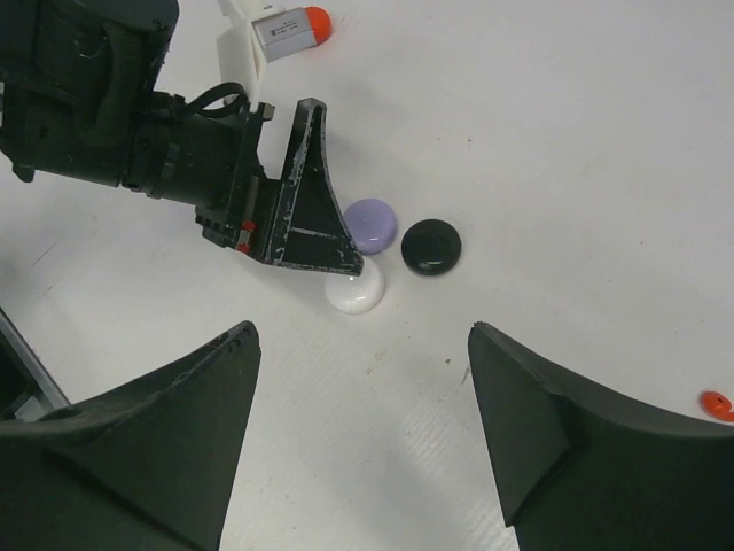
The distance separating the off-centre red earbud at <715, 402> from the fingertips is 0.28 meters.
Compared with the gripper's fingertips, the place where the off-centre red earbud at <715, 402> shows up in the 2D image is lower.
